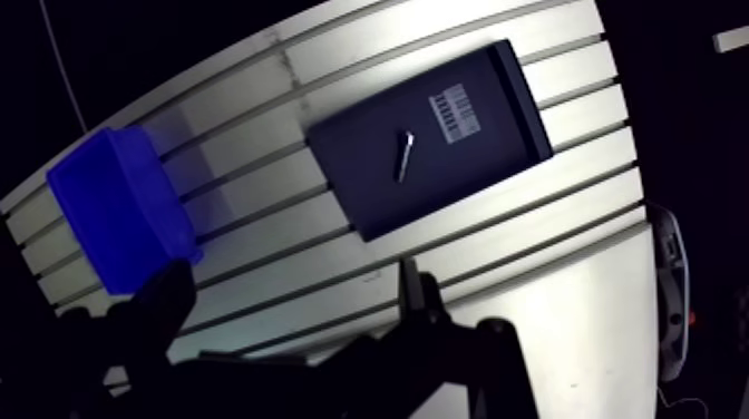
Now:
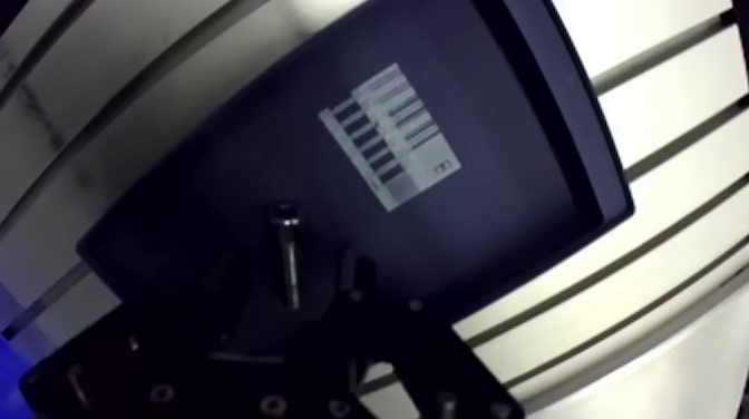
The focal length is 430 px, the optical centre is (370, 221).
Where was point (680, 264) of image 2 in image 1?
[592, 207]
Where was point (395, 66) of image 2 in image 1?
[460, 84]
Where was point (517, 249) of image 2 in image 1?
[502, 171]
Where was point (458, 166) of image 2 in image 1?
[479, 129]
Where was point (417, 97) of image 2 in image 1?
[467, 98]
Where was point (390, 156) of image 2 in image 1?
[453, 120]
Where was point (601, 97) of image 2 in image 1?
[542, 111]
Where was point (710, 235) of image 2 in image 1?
[610, 194]
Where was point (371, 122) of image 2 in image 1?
[448, 104]
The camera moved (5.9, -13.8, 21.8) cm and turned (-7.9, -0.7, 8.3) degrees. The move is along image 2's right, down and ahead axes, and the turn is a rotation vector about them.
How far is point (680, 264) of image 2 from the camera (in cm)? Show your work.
In image 1: (592, 207)
Lens distortion: too large to triangulate
Estimated depth ≈ 21.0 cm
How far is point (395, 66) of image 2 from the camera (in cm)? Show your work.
In image 1: (460, 84)
Lens distortion: too large to triangulate
Estimated depth ≈ 15.2 cm
